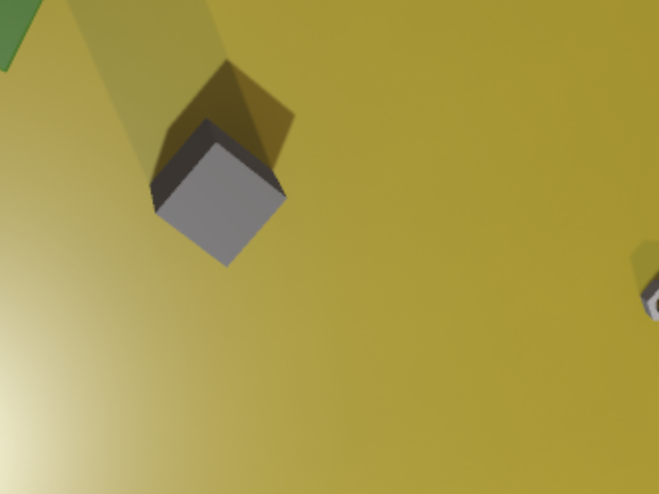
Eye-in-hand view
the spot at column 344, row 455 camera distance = 35.8 centimeters.
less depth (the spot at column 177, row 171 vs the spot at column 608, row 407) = The spot at column 177, row 171.
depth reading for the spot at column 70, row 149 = 31.4 centimeters.
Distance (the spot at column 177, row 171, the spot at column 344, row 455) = 9.8 centimeters.
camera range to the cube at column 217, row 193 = 30.2 centimeters.
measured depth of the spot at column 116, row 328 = 33.3 centimeters.
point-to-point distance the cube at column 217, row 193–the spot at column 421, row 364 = 8.3 centimeters.
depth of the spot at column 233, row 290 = 33.5 centimeters.
